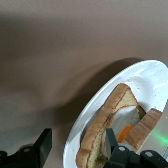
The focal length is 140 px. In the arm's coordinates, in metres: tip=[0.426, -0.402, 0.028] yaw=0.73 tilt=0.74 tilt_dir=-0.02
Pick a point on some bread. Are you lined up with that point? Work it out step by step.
Bread: pixel (95, 133)
Where the gripper would land, going straight down: (75, 130)
Gap right in the image ≈ 0.030 m
Gap up in the image ≈ -0.026 m
Image right, in the arm's axes = (cos(yaw), sin(yaw)) = (cos(0.73), sin(0.73)) = (0.745, 0.667)
Image up, in the arm's axes = (-sin(yaw), cos(yaw)) = (-0.667, 0.745)
Move = gap right * image right + gap up * image up = 0.030 * (0.745, 0.667) + (-0.026) * (-0.667, 0.745) = (0.040, 0.001) m
Goal = tip + move = (0.426, -0.402) + (0.040, 0.001) = (0.466, -0.401) m
Length of the move = sqrt(0.040^2 + 0.001^2) = 0.040 m
Lined up (within 0.02 m)? 0.040 >= 0.02, so no
